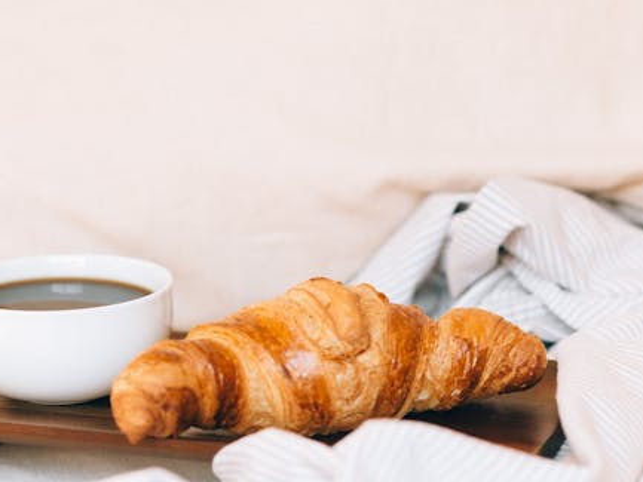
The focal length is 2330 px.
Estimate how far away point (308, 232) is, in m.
1.115
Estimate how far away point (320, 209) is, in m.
1.112
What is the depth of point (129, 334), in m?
0.954
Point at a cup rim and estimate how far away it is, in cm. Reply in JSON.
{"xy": [51, 260], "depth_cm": 101.8}
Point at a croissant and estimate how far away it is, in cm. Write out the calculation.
Location: (322, 364)
Endpoints: (112, 390), (539, 343)
Apparent size = √((539 − 112)² + (390 − 343)²) = 430 px
Actual size ≈ 17.1 cm
Distance = focal length × actual size ÷ apparent size = 2330 × 17.1 ÷ 430 = 92.7 cm
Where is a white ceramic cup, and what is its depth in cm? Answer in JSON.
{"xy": [57, 334], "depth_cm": 94.3}
